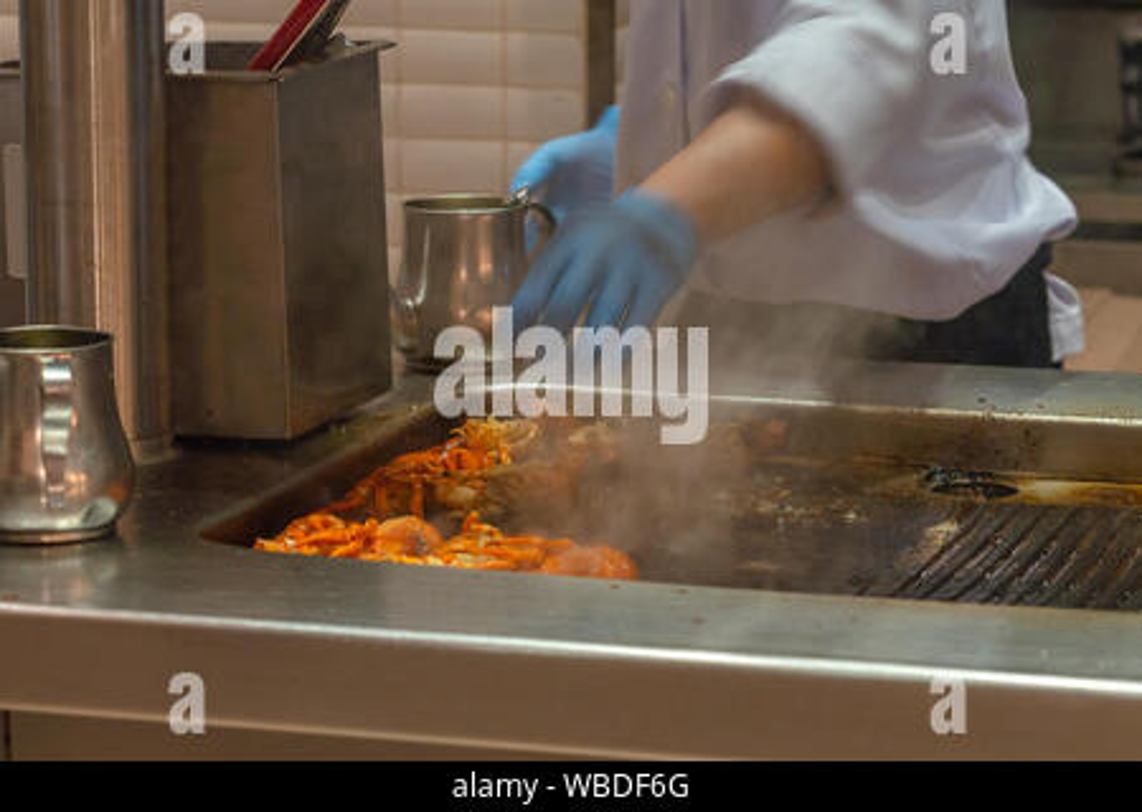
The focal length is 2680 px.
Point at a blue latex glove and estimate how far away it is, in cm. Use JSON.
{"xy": [610, 267], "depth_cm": 180.8}
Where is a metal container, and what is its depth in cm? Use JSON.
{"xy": [275, 242], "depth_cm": 184.1}
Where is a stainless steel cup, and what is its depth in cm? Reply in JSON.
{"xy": [460, 265], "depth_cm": 214.5}
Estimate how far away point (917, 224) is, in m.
2.243
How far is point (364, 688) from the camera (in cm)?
150.2
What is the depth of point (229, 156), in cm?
183.8
